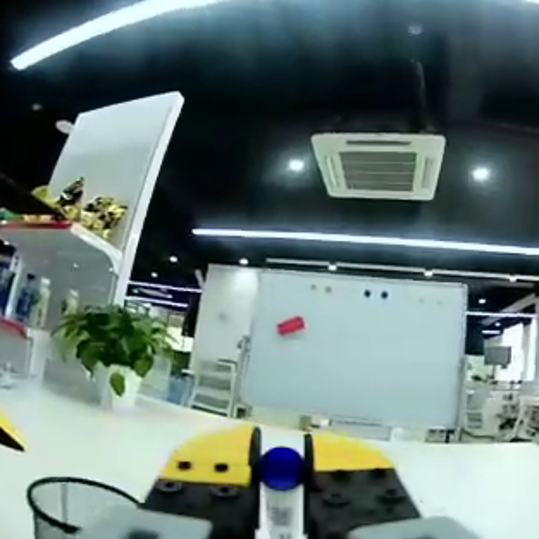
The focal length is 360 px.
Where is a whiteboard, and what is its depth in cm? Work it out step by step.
Pixel: (377, 348)
Endpoints: (349, 417), (359, 277)
Size in pixels = √((359 − 349)² + (417 − 277)²) = 140 px
Real size ≈ 56.8 cm
Depth = focal length × real size / size in pixels = 360 × 56.8 / 140 = 146.1 cm
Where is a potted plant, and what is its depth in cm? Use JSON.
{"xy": [117, 341], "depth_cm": 90.8}
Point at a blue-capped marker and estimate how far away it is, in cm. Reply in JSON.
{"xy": [281, 465], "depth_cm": 9.7}
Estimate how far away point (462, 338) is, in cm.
130.4
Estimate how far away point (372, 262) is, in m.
5.46
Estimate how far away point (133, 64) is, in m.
2.56
